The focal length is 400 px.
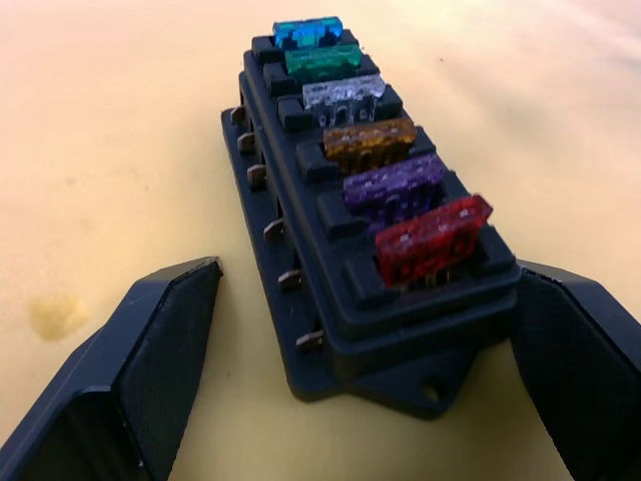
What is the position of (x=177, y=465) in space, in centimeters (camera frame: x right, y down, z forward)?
(-2.8, 4.5, 7.7)

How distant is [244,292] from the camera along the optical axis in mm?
103

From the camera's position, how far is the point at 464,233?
0.229 ft

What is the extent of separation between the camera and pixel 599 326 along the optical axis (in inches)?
2.52

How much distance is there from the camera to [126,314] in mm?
67

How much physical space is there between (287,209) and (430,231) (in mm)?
35

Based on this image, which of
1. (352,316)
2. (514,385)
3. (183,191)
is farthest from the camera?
(183,191)

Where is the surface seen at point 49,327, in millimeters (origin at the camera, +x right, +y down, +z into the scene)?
(-64, 21, 93)

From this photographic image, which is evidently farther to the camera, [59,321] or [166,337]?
[59,321]

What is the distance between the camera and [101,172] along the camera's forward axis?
12.3cm

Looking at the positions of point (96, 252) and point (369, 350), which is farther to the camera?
point (96, 252)

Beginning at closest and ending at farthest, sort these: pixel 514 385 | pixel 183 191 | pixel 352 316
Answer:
pixel 352 316, pixel 514 385, pixel 183 191

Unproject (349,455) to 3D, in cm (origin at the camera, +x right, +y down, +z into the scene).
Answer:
(0.6, 4.5, 8.2)

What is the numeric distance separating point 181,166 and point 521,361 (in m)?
0.110

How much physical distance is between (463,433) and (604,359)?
3.6 cm

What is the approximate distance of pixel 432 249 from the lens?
0.069 meters

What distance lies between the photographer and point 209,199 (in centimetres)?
12.0

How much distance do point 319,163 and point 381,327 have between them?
0.126ft

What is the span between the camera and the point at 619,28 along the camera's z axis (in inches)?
8.17

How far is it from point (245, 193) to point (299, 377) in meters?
0.053

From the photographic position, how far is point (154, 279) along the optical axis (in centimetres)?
7.7

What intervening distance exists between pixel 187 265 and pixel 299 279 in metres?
0.027

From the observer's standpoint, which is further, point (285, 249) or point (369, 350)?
point (285, 249)
